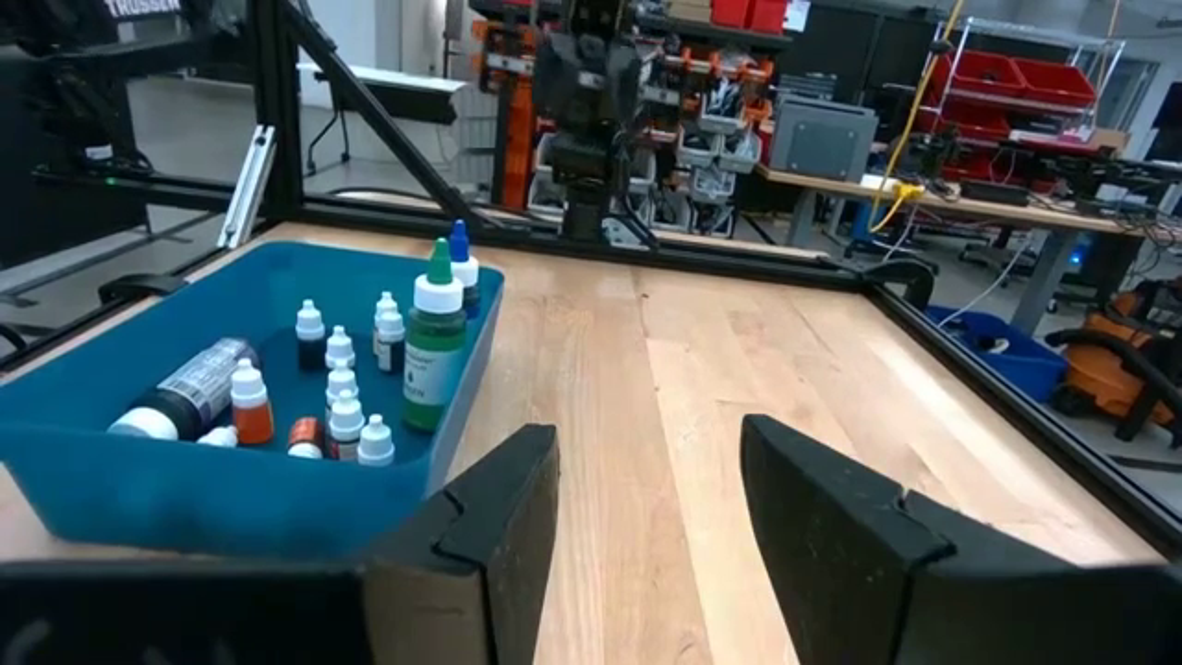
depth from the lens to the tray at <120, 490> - 9.1 in
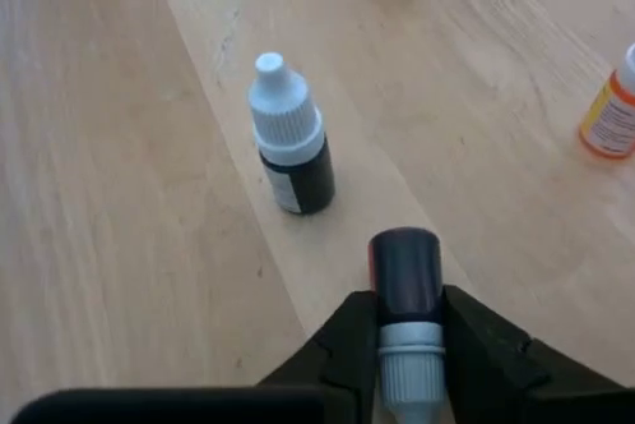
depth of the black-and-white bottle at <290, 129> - 3.6 in
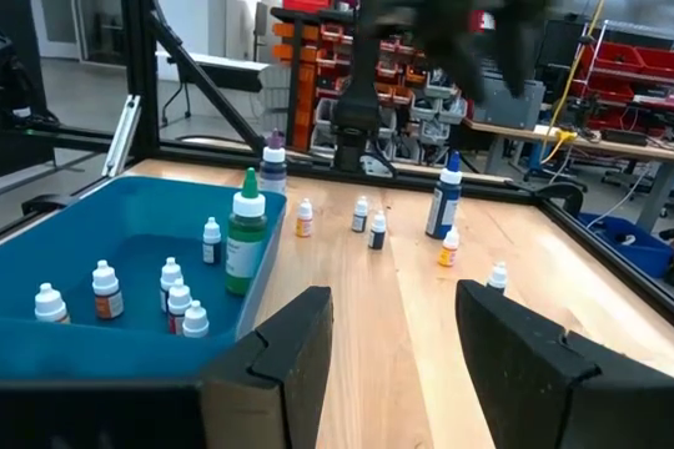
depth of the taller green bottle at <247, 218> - 13.6 in
